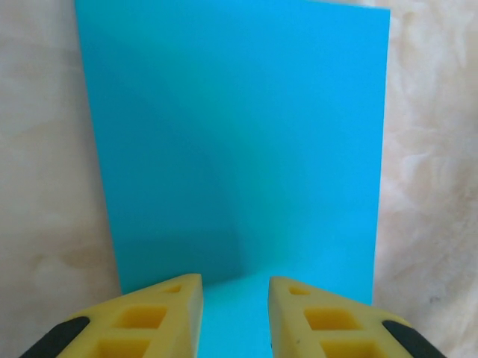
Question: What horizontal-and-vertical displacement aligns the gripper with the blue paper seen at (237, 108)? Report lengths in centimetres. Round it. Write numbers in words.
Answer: zero centimetres to the right, five centimetres up

